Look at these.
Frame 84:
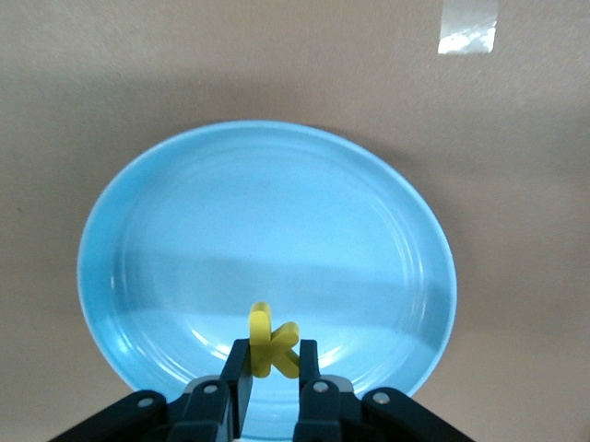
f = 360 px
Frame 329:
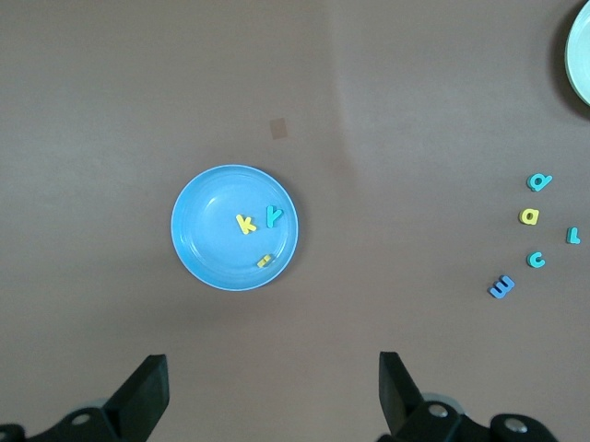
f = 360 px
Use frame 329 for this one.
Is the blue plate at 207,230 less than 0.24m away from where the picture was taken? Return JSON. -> {"answer": false}
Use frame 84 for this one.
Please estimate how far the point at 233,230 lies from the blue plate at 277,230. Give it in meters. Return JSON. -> {"answer_m": 0.023}
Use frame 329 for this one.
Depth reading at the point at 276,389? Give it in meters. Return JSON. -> {"answer_m": 0.607}
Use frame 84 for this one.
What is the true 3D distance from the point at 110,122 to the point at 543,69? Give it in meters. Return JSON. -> {"answer_m": 0.207}
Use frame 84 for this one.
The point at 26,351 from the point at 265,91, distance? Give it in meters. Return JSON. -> {"answer_m": 0.233}
